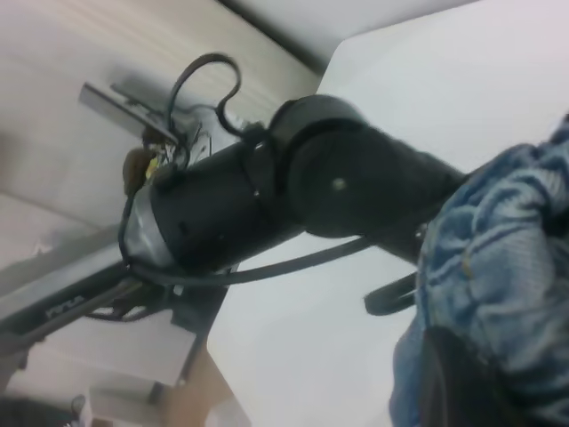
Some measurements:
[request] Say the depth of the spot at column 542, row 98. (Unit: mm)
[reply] 503
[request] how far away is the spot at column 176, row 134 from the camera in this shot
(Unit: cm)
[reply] 242.5
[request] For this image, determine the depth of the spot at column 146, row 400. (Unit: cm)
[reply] 356.5
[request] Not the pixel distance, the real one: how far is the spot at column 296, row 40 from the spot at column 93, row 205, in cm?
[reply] 233.2
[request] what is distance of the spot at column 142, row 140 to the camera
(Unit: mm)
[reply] 2814
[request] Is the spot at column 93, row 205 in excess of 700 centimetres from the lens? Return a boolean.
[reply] false
